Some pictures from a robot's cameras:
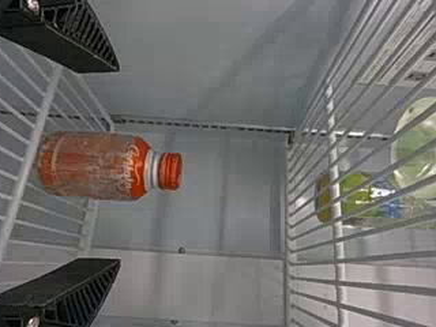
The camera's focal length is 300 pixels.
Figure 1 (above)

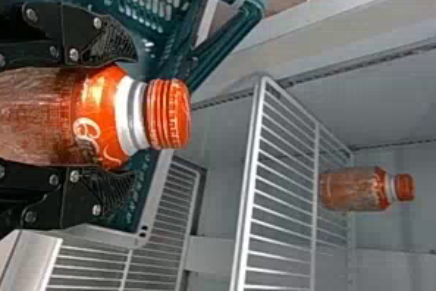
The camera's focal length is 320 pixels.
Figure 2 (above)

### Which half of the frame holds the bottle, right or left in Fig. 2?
right

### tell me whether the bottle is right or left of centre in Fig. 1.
left

